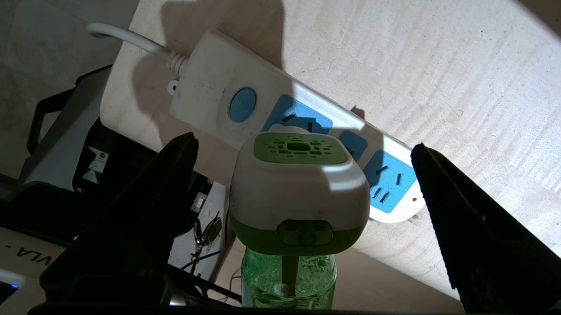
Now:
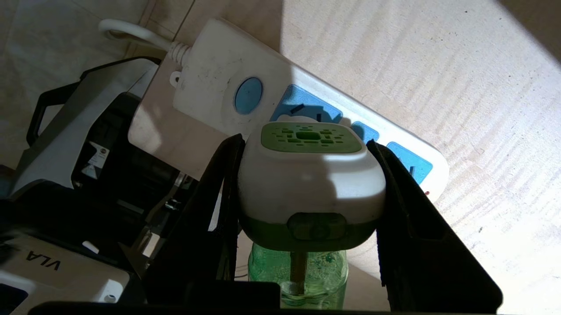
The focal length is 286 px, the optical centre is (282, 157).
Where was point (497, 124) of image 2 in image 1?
[473, 83]
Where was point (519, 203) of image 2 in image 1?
[505, 166]
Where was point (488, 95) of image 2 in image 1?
[462, 52]
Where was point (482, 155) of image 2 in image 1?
[462, 118]
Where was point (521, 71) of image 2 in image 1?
[494, 25]
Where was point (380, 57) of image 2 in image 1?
[344, 20]
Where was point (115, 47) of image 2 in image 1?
[110, 53]
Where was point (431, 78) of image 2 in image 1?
[399, 39]
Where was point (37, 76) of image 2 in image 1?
[36, 87]
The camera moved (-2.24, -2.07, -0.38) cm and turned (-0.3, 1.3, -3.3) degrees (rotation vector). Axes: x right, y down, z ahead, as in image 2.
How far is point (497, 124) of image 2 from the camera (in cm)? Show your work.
In image 1: (473, 83)
Lens distortion: small
Corrected for the turn = (473, 83) rotated by (0.3, -1.3, 3.3) degrees = (468, 93)
Shift in y = 93 - 124 = -31 px
Pixels from centre = 93 - 157 = -64 px
Depth = (focal length * move down - pixels from centre * move ahead) / shift = (286 * (-2.07) - (-64) * (-0.38)) / (-31) = (-592.02 - 24.32) / (-31) = -616.34 / (-31) = 19.9 cm
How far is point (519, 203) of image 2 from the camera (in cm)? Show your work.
In image 1: (505, 166)
Lens distortion: small
Corrected for the turn = (505, 166) rotated by (0.3, -1.3, 3.3) degrees = (494, 177)
Shift in y = 177 - 203 = -26 px
Pixels from centre = 177 - 157 = 20 px
Depth = (focal length * move down - pixels from centre * move ahead) / shift = (286 * (-2.07) - 20 * (-0.38)) / (-26) = (-592.02 - (-7.6)) / (-26) = -584.42 / (-26) = 22.5 cm
